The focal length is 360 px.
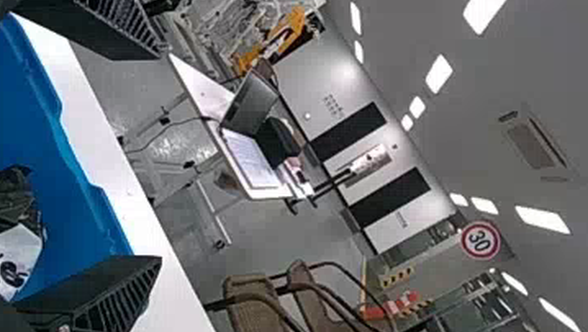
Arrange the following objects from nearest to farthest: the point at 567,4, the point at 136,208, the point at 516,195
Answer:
the point at 136,208 → the point at 567,4 → the point at 516,195

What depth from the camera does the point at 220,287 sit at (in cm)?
214.2

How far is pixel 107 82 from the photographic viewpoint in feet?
7.458

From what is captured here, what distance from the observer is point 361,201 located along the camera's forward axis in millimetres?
8983

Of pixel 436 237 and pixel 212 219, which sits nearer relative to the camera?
pixel 212 219

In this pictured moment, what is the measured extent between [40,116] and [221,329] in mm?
1782

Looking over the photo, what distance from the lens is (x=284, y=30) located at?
632.7 centimetres

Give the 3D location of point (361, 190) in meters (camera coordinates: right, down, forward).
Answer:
(1.672, 0.607, 8.899)

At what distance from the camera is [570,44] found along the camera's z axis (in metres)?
2.503

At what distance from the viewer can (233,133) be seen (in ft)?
4.290

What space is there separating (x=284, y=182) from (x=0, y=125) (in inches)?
51.58

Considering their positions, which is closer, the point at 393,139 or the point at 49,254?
the point at 49,254

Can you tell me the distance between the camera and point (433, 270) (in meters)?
7.548

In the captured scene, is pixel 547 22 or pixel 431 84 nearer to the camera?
pixel 547 22

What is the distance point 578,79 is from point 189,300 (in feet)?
10.628

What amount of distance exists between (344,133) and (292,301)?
6128 mm

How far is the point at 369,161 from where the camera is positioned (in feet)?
28.557

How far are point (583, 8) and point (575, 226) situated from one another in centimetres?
285.5

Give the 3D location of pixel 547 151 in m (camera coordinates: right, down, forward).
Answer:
(2.565, -0.150, 3.584)

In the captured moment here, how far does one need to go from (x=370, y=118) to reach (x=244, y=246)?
20.732 feet

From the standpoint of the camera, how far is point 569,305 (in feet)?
19.022

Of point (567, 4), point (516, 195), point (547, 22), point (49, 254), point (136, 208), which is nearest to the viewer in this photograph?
point (49, 254)

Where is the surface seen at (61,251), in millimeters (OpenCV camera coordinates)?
(-199, 73, 303)
